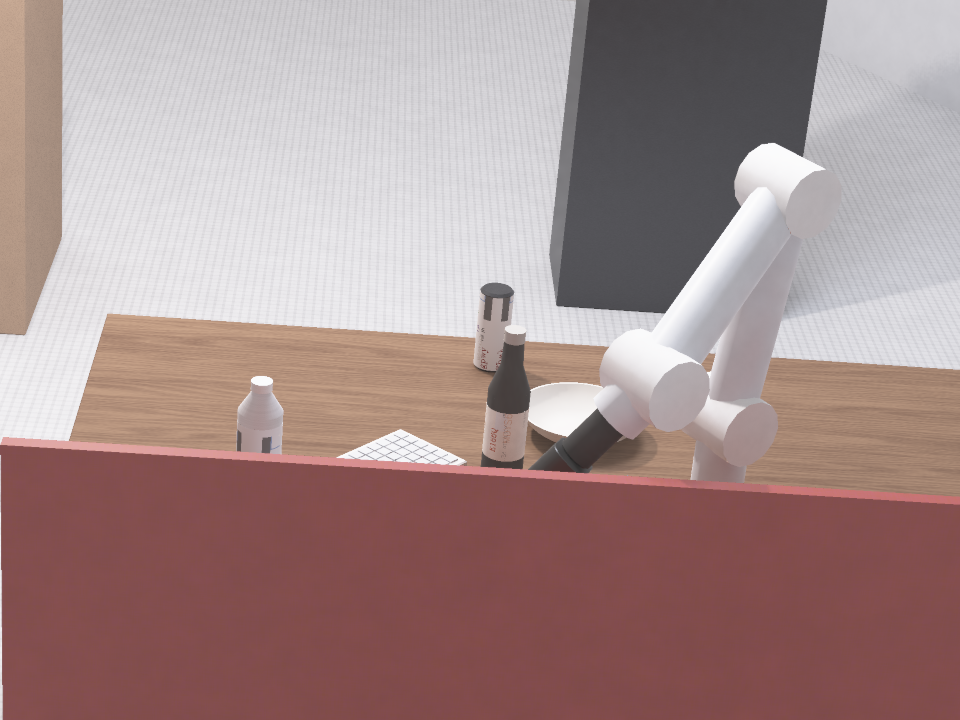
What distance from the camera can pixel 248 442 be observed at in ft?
10.030

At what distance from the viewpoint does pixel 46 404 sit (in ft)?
15.052

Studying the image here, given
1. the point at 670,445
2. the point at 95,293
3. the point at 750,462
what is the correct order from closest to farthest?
the point at 750,462
the point at 670,445
the point at 95,293

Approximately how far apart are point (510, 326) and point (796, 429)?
0.558m

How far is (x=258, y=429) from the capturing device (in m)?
3.046

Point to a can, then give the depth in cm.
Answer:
(492, 325), 343.9 cm

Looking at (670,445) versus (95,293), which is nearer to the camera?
(670,445)

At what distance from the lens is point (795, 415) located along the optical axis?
3.432m

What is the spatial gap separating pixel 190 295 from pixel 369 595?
253.8 centimetres

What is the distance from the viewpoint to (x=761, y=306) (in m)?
2.881

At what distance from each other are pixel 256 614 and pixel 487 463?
545mm

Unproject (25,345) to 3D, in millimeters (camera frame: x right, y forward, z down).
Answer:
(-987, 4829, -31)

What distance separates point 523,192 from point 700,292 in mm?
3185

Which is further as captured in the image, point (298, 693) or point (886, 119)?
point (886, 119)

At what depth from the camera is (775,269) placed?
9.396 feet

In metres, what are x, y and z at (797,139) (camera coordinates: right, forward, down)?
(0.727, 5.092, -0.505)

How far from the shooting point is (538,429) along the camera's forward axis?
3.242 metres

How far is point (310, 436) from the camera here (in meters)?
3.233
